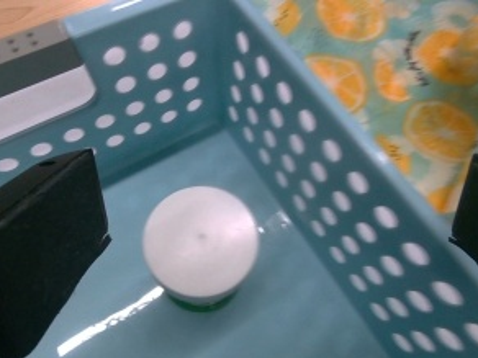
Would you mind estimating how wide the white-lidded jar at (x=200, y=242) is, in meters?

0.040 meters

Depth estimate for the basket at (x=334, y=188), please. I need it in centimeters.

13.9 centimeters

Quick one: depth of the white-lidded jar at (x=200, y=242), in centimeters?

12.4 centimeters

